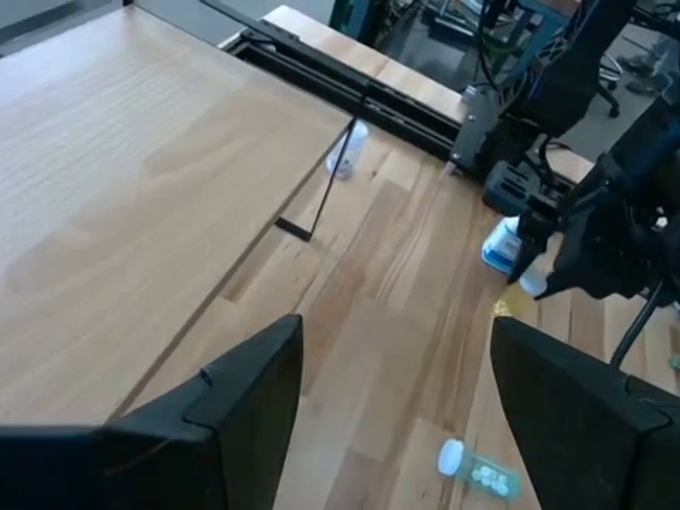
How far to the left or right of where the gripper is pointing is the white bottle at (500, 248) in millimetres? -> right by 137
How far to the left or right of where the gripper is pointing is the white cap at (454, 448) in millimetres? -> right by 60
How much distance separates the camera from the white cap at (454, 448) in millimetres? -> 359
